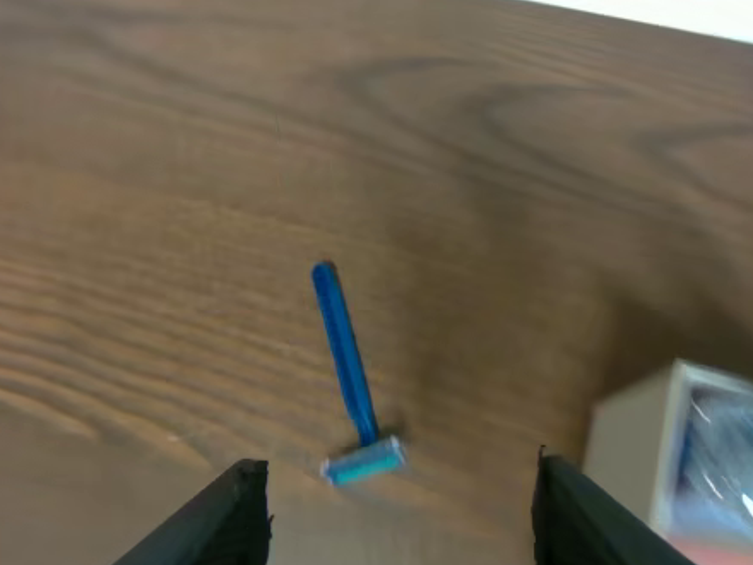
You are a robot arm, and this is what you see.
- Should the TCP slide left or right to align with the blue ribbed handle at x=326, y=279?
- left
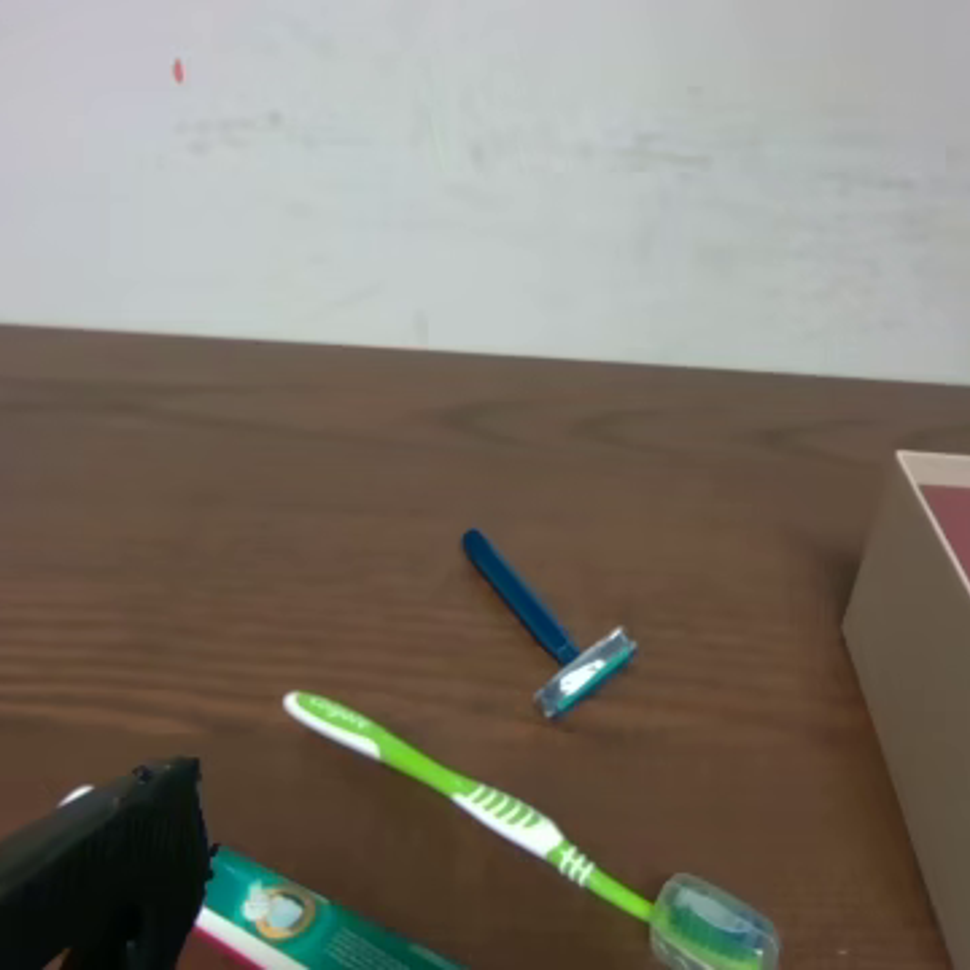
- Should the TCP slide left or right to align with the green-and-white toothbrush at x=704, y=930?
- right
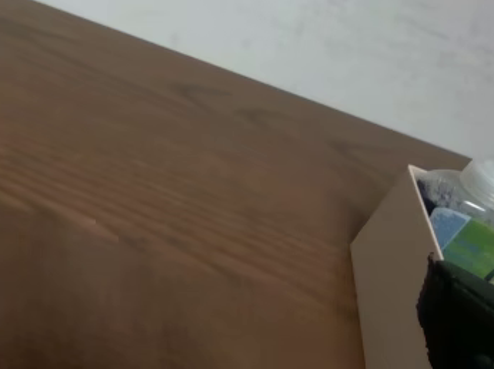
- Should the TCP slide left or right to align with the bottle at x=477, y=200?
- right
